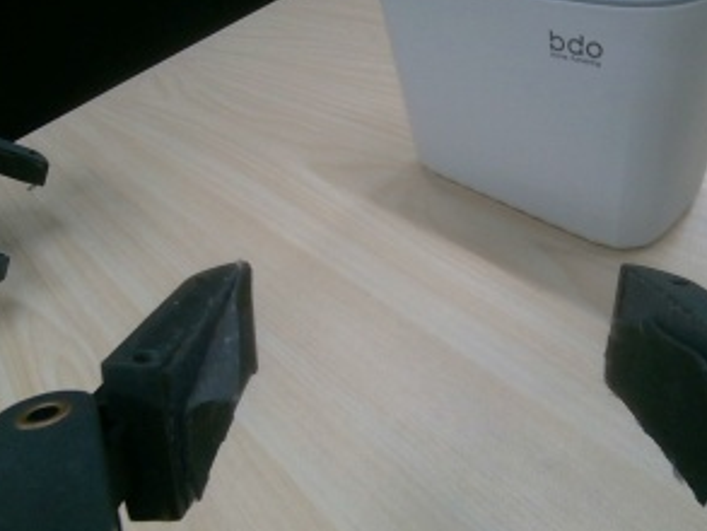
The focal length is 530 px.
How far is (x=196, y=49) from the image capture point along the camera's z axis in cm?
52.2

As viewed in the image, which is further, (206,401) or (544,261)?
(544,261)

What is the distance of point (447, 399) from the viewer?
0.664ft

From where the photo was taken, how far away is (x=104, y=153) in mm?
415

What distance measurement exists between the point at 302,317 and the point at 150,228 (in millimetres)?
138

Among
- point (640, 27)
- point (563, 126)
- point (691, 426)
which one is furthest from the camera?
point (563, 126)

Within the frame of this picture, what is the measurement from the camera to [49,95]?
0.670 m

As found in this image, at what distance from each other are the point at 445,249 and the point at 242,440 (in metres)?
0.126

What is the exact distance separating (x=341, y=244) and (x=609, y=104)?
0.146 metres

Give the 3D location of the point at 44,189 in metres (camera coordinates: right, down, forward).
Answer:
(-0.227, -0.056, 0.398)

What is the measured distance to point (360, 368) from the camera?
22.3 cm

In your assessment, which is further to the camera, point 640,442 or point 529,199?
point 529,199

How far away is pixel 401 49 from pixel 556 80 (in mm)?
83

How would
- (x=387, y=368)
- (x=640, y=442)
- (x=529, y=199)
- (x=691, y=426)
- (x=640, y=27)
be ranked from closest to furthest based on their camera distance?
(x=691, y=426) < (x=640, y=27) < (x=640, y=442) < (x=387, y=368) < (x=529, y=199)

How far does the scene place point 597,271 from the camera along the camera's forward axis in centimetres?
22.5

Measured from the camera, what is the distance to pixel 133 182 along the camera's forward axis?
0.373 m

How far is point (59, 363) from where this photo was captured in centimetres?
27.0

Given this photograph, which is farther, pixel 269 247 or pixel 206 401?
pixel 269 247

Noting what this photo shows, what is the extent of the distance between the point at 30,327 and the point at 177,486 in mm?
271

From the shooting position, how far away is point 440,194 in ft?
0.934

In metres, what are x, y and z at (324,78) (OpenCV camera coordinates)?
(-0.022, -0.147, 0.411)

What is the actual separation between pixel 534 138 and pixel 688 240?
84 millimetres

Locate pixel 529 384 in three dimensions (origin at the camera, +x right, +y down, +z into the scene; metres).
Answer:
(0.068, 0.046, 0.198)
